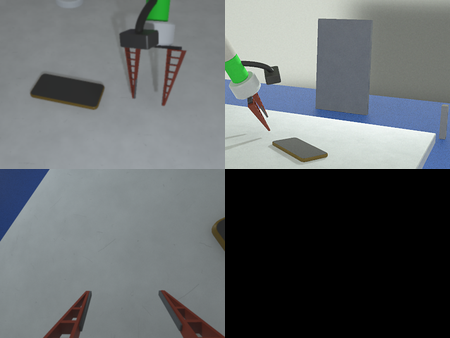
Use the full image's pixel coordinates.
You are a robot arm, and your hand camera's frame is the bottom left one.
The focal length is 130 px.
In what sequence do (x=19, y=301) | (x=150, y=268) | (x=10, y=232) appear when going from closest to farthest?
(x=150, y=268) → (x=19, y=301) → (x=10, y=232)

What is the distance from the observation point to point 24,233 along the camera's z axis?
0.218 m

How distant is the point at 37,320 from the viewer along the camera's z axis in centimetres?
17.6

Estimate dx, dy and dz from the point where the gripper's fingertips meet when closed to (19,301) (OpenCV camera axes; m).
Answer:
(-0.145, 0.034, 0.071)

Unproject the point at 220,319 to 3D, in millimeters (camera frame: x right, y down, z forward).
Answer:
(93, 56, 115)

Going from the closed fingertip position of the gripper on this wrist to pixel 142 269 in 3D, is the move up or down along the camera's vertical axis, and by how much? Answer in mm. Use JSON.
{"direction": "up", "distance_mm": 18}

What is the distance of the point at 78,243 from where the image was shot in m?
0.179

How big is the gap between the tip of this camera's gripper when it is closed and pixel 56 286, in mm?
103

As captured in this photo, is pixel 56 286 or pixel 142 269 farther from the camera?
pixel 56 286

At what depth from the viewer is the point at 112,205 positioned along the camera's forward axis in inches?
6.84

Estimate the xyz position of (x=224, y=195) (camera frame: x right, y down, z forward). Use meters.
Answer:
(0.111, -0.057, 0.133)

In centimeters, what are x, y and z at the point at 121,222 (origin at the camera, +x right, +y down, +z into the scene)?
(1.1, -3.7, 16.4)

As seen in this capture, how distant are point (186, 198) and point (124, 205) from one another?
0.069 metres

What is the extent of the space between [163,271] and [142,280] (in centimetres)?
2.3

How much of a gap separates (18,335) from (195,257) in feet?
0.783

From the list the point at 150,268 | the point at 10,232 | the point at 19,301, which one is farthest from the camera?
the point at 10,232

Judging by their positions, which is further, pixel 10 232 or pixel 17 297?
pixel 10 232

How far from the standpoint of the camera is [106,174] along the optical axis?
0.614 feet

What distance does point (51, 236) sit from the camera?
0.198 meters

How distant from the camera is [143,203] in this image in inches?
6.30

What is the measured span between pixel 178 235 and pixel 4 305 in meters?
0.257

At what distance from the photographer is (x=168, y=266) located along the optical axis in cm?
13.7

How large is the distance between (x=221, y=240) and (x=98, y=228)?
0.425 feet

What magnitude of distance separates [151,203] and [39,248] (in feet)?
0.552

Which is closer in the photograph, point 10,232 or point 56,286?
point 56,286

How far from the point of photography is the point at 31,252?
204mm

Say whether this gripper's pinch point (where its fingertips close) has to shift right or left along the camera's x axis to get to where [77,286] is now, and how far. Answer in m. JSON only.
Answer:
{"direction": "left", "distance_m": 0.055}
